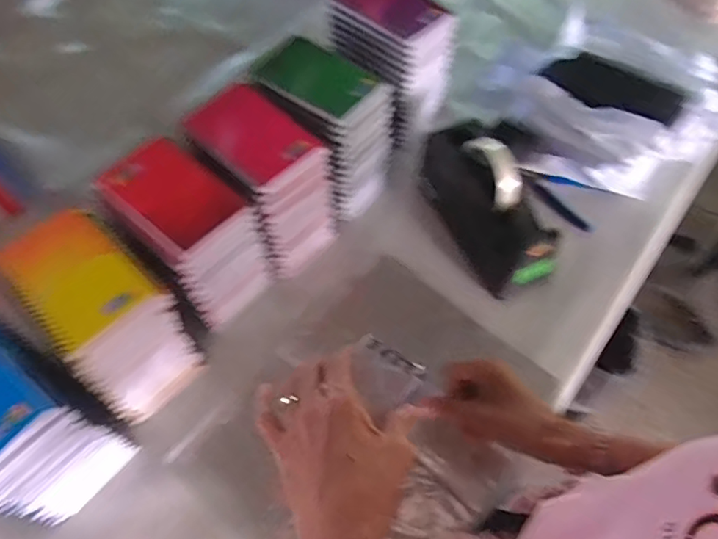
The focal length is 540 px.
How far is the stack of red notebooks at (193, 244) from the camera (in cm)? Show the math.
Edge pixels: (132, 151), (254, 297)
Physical size ≈ 20.3 cm
Size in pixels = √((254 - 132)² + (297 - 151)²) = 190 px
Depth = focal length · physical size / size in pixels = 540 · 20.3 / 190 = 57.7 cm
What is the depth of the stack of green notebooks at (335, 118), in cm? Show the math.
Edge pixels: (285, 42), (380, 193)
Physical size ≈ 21.8 cm
Size in pixels = √((380 - 285)² + (193 - 42)²) = 178 px
Depth = focal length · physical size / size in pixels = 540 · 21.8 / 178 = 66.1 cm
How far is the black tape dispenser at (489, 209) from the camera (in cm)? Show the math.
Edge pixels: (441, 129), (534, 283)
Physical size ≈ 21.1 cm
Size in pixels = √((534 - 441)² + (283 - 129)²) = 180 px
Depth = focal length · physical size / size in pixels = 540 · 21.1 / 180 = 63.3 cm
